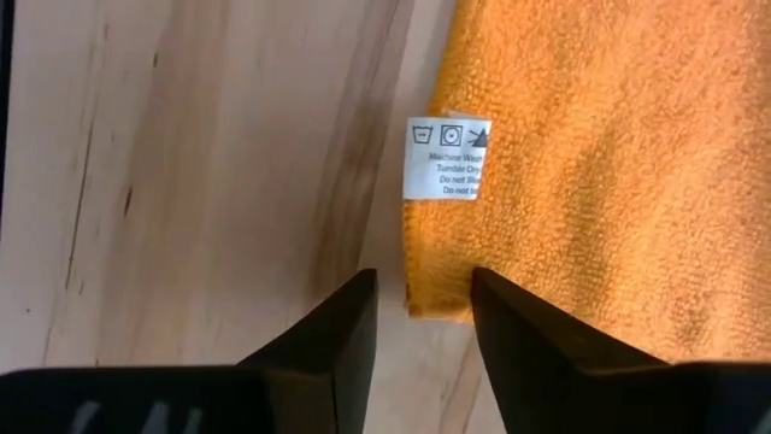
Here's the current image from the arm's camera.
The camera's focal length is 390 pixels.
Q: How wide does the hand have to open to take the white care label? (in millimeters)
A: 21
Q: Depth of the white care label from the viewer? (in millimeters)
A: 99
